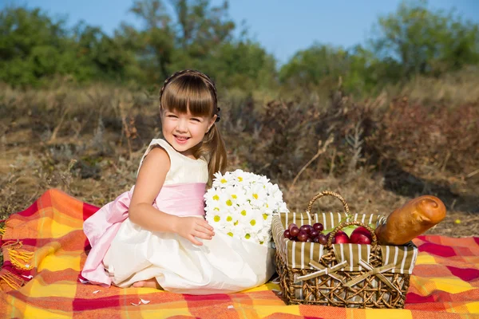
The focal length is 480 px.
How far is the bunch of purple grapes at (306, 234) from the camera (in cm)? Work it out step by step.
Opposite edges: (284, 230), (328, 235)
Actual size ~ 24.0 cm
Size in pixels = sqrt((328 - 284)**2 + (235 - 230)**2) = 44 px
Depth = focal length * actual size / size in pixels = 480 * 24.0 / 44 = 261.8 cm
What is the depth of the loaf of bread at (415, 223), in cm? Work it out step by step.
Opposite edges: (377, 242), (442, 201)
Actual size ~ 36.0 cm
Size in pixels = sqrt((442 - 377)**2 + (242 - 201)**2) = 77 px
Depth = focal length * actual size / size in pixels = 480 * 36.0 / 77 = 224.4 cm
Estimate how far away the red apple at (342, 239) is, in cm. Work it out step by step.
Opposite edges: (334, 239), (349, 238)
Actual size ~ 8.0 cm
Size in pixels = sqrt((349 - 334)**2 + (239 - 238)**2) = 15 px
Depth = focal length * actual size / size in pixels = 480 * 8.0 / 15 = 256.0 cm
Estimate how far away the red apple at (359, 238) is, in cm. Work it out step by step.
Opposite edges: (350, 237), (371, 239)
Actual size ~ 11.3 cm
Size in pixels = sqrt((371 - 350)**2 + (239 - 237)**2) = 21 px
Depth = focal length * actual size / size in pixels = 480 * 11.3 / 21 = 258.3 cm
